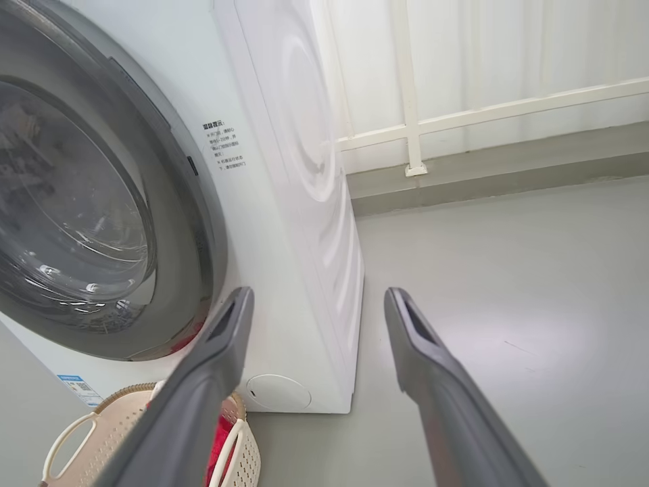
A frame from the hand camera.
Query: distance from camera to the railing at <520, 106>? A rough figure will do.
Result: 109cm
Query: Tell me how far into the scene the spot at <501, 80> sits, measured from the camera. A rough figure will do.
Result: 112cm
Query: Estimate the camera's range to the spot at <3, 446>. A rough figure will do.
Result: 70cm
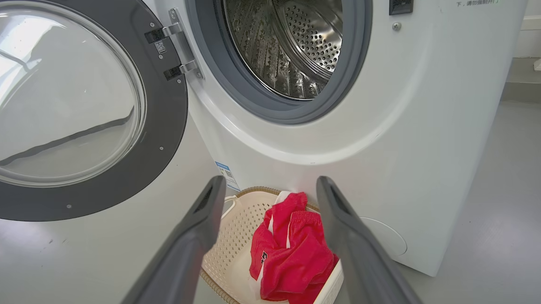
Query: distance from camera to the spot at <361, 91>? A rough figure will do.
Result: 31cm
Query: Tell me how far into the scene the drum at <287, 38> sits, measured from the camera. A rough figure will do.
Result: 65cm
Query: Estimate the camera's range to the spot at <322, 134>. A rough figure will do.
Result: 40cm
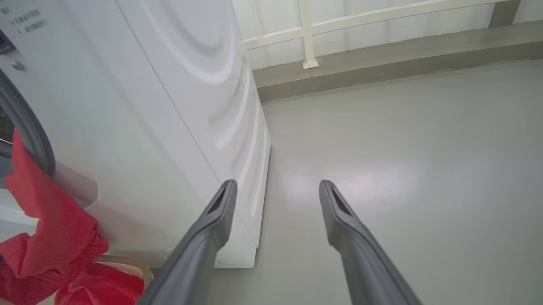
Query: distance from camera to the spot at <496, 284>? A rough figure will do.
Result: 32cm
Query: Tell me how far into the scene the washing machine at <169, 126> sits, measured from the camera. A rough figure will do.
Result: 22cm
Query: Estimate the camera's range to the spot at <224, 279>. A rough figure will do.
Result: 43cm
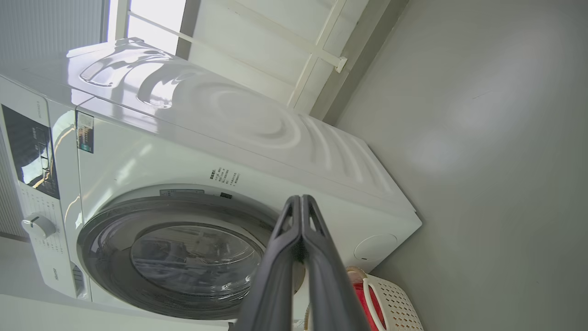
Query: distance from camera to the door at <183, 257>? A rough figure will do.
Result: 58cm
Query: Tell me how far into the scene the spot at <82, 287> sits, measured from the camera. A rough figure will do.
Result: 57cm
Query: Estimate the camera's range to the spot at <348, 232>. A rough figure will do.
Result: 50cm
